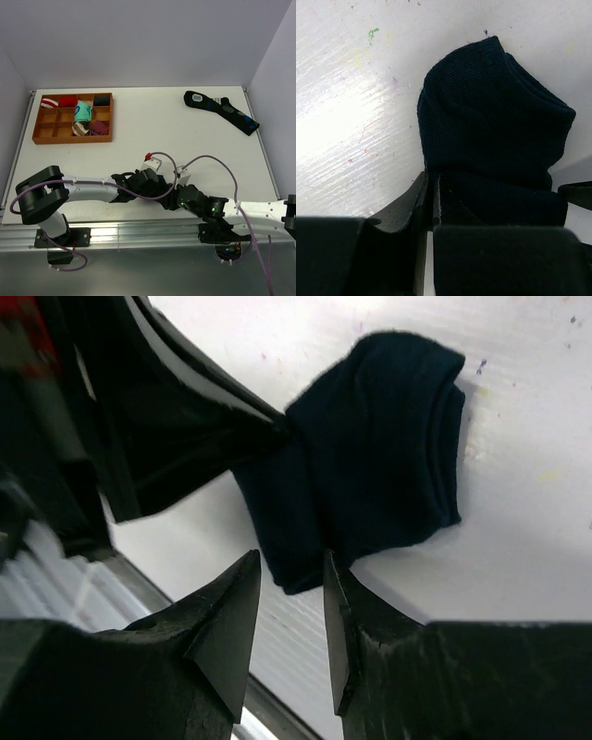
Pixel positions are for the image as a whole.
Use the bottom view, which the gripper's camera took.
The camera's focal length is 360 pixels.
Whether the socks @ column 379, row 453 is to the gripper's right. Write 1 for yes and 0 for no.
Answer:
1
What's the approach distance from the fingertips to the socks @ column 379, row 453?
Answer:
I'd say 4.0 cm.
